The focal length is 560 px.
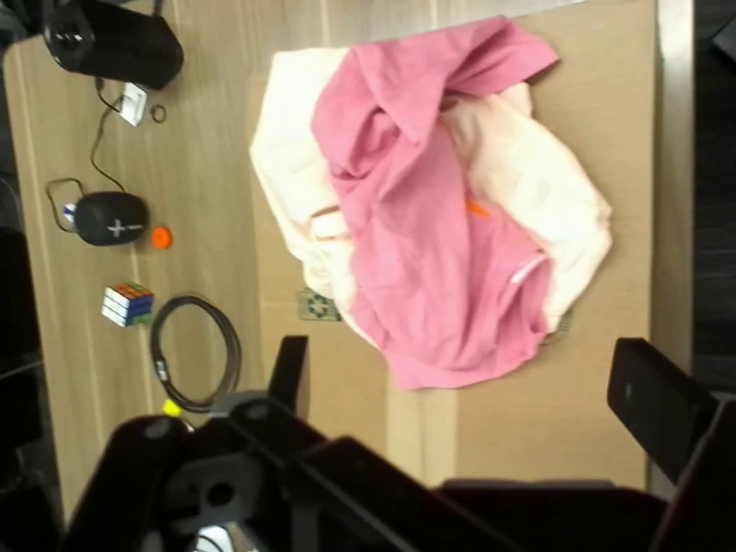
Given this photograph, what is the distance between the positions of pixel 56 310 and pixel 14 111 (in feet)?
1.384

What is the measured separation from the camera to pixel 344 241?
43.8cm

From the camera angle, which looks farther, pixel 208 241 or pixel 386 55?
pixel 208 241

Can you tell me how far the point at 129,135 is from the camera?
3.310 ft

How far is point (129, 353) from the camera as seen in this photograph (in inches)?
42.99

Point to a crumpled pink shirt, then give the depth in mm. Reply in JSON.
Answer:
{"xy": [422, 267], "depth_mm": 412}

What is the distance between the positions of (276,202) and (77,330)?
85.4cm

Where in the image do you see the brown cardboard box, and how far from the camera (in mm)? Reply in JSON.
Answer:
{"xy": [537, 437], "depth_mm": 458}

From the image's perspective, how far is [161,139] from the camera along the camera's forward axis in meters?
0.973

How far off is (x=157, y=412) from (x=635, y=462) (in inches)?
35.31

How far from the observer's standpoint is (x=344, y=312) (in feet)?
1.553

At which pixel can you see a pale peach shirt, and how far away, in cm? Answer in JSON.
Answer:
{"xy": [541, 172], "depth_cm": 40.7}

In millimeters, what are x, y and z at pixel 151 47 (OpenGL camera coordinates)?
(-339, 358, -873)

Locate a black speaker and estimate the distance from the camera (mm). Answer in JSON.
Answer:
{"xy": [110, 218], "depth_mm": 943}

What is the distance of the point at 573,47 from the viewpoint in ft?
1.337

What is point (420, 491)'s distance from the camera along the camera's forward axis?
8.6 centimetres

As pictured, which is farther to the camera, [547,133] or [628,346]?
[547,133]

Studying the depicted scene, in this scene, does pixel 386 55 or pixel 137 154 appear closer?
pixel 386 55

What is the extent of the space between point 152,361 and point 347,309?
28.42 inches

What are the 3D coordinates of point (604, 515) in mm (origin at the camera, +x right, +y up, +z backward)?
(37, -38, -89)

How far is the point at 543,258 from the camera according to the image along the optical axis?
41.0 cm
